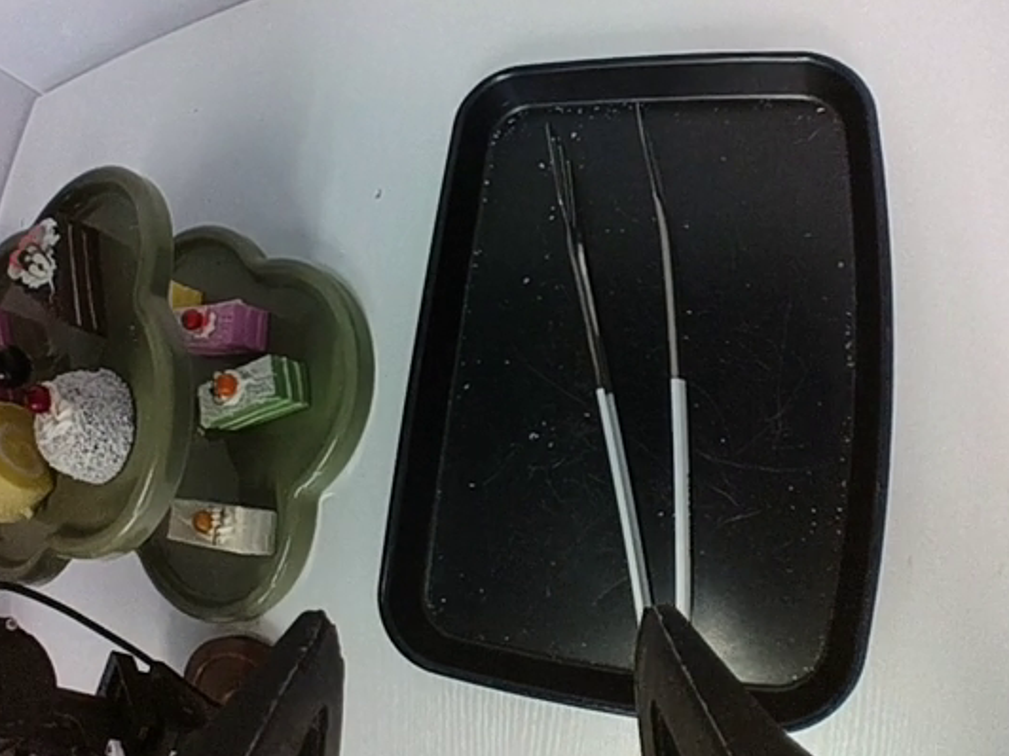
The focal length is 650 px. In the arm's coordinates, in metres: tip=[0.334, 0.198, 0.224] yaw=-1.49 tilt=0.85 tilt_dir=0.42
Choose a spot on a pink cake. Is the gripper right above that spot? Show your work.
Pink cake: pixel (230, 328)
Going straight down, the gripper lands at: (662, 556)
Offset right in the image ≈ -0.244 m
Offset up in the image ≈ 0.136 m
Image right, in the arm's axes = (cos(yaw), sin(yaw)) = (cos(-1.49), sin(-1.49)) = (0.081, -0.997)
Image up, in the arm's axes = (-sin(yaw), cos(yaw)) = (0.997, 0.081)
Move = offset right × image right + offset up × image up = -0.244 × (0.081, -0.997) + 0.136 × (0.997, 0.081) = (0.116, 0.254) m
New position = tip + move = (0.334, 0.198) + (0.116, 0.254) = (0.450, 0.452) m
Length of the move = √(0.116² + 0.254²) = 0.279 m
Lined up (within 0.02 m)? 0.279 ≥ 0.02, so no
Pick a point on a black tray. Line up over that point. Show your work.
Black tray: pixel (503, 590)
Going straight down, the gripper lands at: (662, 556)
Offset right in the image ≈ -0.084 m
Offset up in the image ≈ -0.015 m
Image right, in the arm's axes = (cos(yaw), sin(yaw)) = (cos(-1.49), sin(-1.49)) = (0.081, -0.997)
Image up, in the arm's axes = (-sin(yaw), cos(yaw)) = (0.997, 0.081)
Move = offset right × image right + offset up × image up = -0.084 × (0.081, -0.997) + (-0.015) × (0.997, 0.081) = (-0.022, 0.083) m
New position = tip + move = (0.334, 0.198) + (-0.022, 0.083) = (0.312, 0.281) m
Length of the move = √((-0.022)² + 0.083²) = 0.086 m
Lined up to begin with (within 0.02 m)? 0.086 ≥ 0.02, so no
